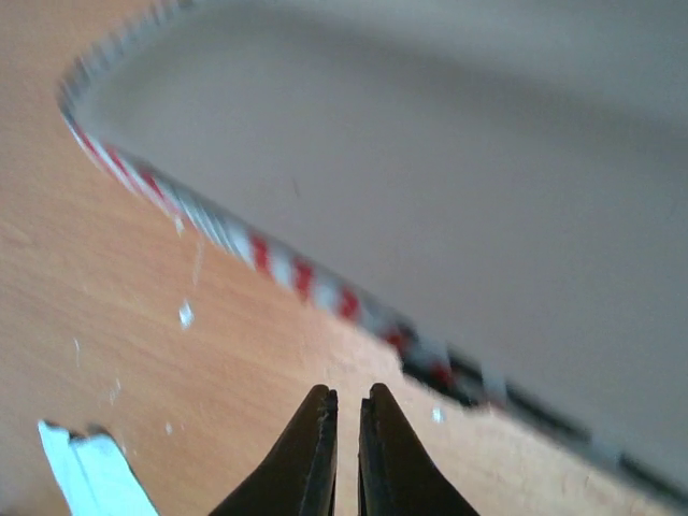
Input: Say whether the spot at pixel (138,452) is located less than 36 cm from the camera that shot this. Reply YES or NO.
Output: YES
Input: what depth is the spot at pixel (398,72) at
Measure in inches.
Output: 3.7 in
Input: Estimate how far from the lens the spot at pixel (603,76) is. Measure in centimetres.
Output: 7.9 cm
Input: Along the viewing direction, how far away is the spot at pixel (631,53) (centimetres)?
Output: 7.6 cm
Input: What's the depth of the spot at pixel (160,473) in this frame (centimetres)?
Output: 21.6 cm
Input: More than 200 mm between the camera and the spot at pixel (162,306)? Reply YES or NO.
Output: NO
